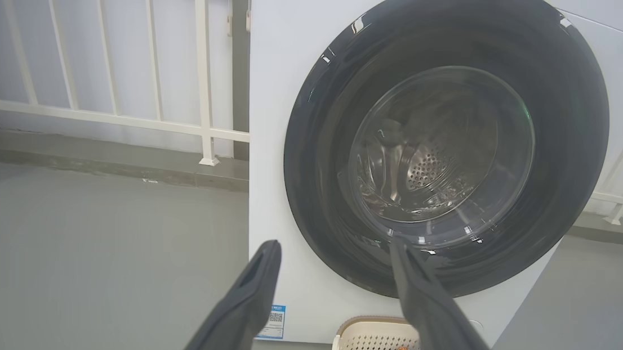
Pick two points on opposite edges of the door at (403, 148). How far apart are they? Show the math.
Physical size ≈ 45.4 cm
Endpoints: (284, 148), (605, 148)
Apparent size = 605 - 284 = 321 px
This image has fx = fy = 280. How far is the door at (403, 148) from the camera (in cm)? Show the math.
Distance from the camera = focal length * physical size / apparent size = 280 * 45.4 / 321 = 39.6 cm
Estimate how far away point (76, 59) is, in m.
0.944
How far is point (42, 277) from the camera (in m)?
0.661
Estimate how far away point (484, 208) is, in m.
0.504
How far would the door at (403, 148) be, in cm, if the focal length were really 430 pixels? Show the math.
Distance from the camera = focal length * physical size / apparent size = 430 * 45.4 / 321 = 60.8 cm
